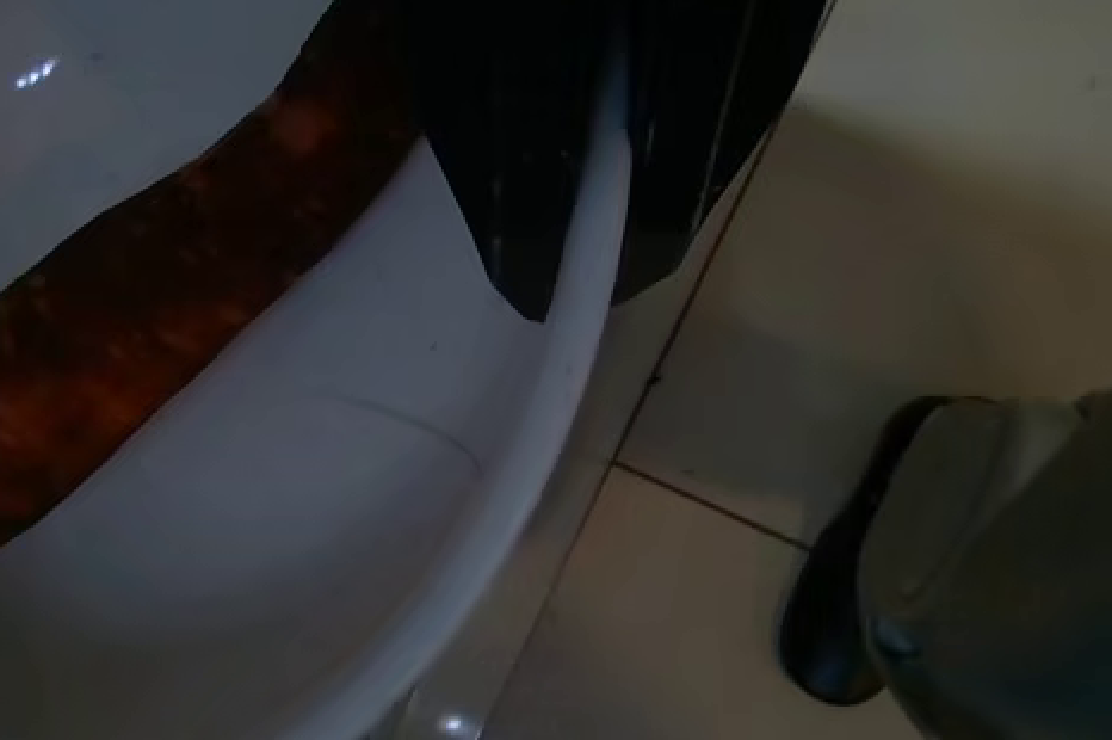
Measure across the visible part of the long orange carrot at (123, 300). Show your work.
True size ≈ 2.2 cm
Opposite edges: (67, 236), (192, 377)
Size in the image = √((192 - 67)² + (377 - 236)²) = 188 px
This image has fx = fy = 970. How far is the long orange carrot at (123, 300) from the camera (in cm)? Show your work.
Distance = focal length × true size / size in the image = 970 × 2.2 / 188 = 11.4 cm
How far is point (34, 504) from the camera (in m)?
0.120
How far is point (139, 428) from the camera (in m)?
0.128
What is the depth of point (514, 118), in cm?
6.9
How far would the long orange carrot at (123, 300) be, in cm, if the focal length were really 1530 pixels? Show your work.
Distance = focal length × true size / size in the image = 1530 × 2.2 / 188 = 17.9 cm
